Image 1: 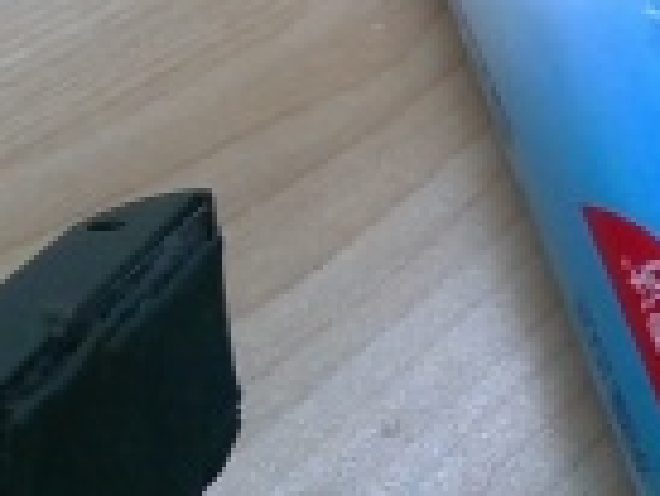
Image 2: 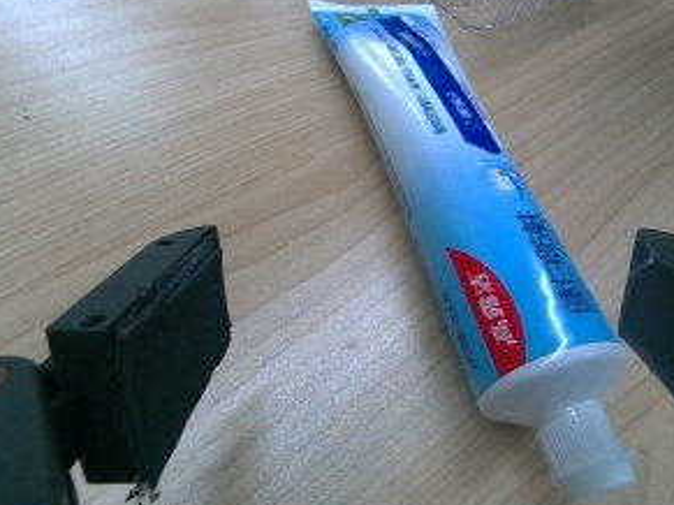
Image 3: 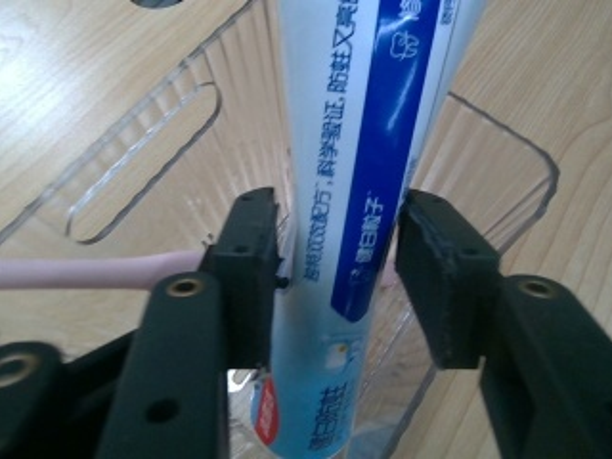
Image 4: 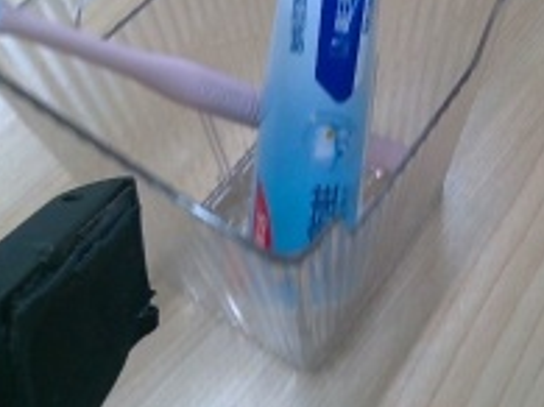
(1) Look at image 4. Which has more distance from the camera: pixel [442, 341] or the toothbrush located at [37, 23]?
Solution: pixel [442, 341]
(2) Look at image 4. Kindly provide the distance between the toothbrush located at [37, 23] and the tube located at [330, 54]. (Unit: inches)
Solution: 3
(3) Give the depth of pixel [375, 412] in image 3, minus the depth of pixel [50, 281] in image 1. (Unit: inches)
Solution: 3
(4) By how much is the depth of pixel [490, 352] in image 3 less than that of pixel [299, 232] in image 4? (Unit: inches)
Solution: 4
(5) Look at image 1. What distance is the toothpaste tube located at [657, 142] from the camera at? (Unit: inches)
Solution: 5
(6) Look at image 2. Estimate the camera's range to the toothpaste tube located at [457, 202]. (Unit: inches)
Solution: 5
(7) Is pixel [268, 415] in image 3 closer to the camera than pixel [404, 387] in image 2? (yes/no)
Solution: yes
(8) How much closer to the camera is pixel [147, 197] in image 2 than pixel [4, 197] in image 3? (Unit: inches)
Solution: 2
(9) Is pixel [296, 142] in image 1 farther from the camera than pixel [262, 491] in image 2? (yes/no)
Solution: yes
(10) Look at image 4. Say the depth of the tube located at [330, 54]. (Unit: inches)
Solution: 6
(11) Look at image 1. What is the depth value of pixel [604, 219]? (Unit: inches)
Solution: 5
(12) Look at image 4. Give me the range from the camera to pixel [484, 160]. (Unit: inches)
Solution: 10
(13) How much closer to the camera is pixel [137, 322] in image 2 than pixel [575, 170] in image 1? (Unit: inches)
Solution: 2
